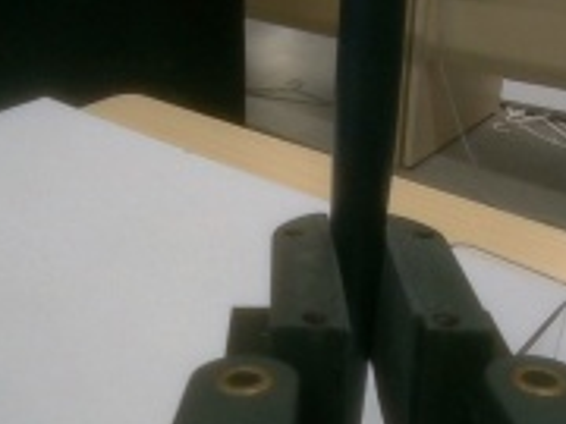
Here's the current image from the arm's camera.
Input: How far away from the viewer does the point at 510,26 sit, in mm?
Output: Maybe 1527 millimeters.
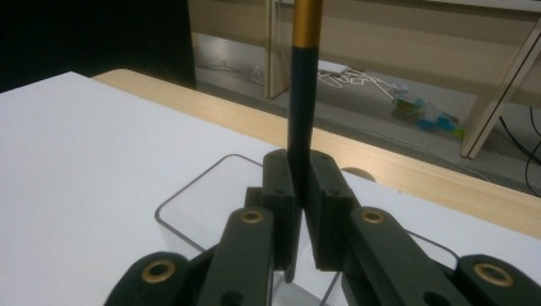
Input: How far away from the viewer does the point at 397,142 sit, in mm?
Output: Maybe 1492 millimeters.
